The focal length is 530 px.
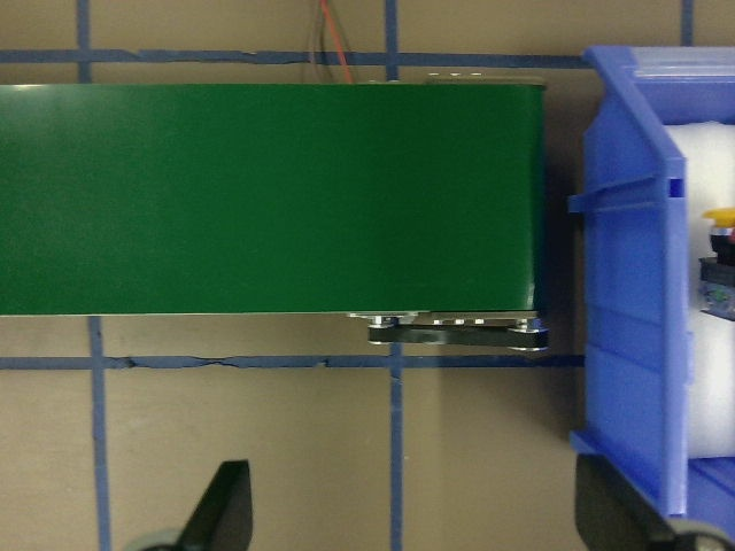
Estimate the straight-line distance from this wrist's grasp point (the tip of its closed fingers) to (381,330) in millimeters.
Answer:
228

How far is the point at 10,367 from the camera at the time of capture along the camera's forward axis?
424mm

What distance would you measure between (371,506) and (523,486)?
5.01 inches

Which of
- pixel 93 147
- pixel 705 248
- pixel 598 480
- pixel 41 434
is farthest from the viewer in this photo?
pixel 41 434

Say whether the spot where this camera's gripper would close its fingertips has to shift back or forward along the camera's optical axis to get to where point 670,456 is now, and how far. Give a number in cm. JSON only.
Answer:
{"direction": "forward", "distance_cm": 14.3}

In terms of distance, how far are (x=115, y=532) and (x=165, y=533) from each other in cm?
5.4

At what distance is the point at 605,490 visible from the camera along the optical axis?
125 mm

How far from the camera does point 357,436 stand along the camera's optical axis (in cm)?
43.7

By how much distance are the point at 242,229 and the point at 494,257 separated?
16.8 centimetres

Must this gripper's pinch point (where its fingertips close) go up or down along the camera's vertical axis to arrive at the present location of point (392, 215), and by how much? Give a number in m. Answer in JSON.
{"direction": "up", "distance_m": 0.098}

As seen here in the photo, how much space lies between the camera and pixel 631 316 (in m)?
0.347

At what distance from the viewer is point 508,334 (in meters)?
0.365

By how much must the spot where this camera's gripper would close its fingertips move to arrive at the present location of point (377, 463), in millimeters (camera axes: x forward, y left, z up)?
(279, 6, -97)

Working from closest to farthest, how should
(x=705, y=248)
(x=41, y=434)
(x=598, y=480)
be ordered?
(x=598, y=480)
(x=705, y=248)
(x=41, y=434)

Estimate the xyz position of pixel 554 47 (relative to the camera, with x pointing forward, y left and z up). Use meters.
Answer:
(0.420, -0.145, 0.180)

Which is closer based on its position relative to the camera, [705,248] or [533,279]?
[533,279]

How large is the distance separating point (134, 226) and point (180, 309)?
62 mm

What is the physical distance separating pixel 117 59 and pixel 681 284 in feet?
1.379

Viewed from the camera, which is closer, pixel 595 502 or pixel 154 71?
pixel 595 502

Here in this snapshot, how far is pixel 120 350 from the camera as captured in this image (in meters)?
0.426

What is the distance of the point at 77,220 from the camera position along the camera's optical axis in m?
0.350

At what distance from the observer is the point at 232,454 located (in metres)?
0.435

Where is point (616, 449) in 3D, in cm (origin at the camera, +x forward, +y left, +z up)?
(37.8, -17.4, -12.3)

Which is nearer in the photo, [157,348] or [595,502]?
[595,502]

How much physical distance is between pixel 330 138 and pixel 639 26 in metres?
0.271

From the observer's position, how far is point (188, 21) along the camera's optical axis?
0.409 meters

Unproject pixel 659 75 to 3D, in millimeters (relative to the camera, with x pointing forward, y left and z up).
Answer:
(358, -195, 135)
